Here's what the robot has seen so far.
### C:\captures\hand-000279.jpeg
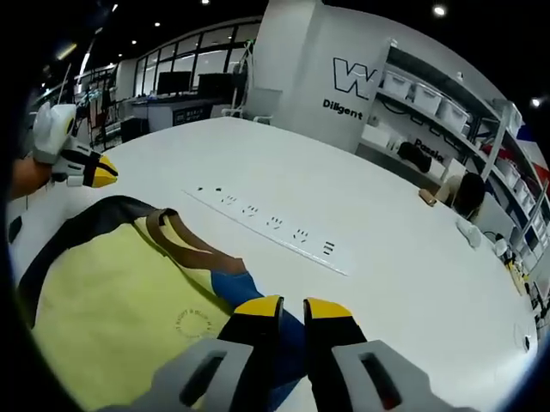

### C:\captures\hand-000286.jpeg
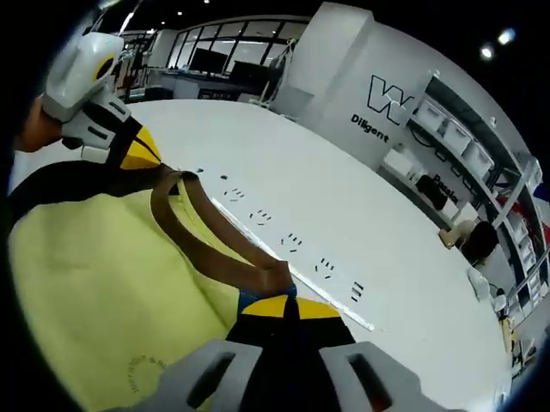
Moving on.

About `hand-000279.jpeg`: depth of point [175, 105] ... 139.8 centimeters
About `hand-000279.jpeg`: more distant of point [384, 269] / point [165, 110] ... point [165, 110]
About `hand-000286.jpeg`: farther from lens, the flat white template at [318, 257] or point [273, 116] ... point [273, 116]
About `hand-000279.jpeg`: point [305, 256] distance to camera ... 22.4 centimeters
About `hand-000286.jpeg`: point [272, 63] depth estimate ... 167.8 centimeters
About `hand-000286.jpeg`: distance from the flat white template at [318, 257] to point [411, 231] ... 32.4 centimeters
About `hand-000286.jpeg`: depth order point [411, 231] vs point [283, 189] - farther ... point [411, 231]
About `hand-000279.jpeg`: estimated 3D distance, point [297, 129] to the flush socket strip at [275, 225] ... 232.1 centimeters
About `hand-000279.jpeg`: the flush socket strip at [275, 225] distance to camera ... 25.9 centimeters
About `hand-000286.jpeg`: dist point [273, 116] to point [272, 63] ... 181.5 centimeters
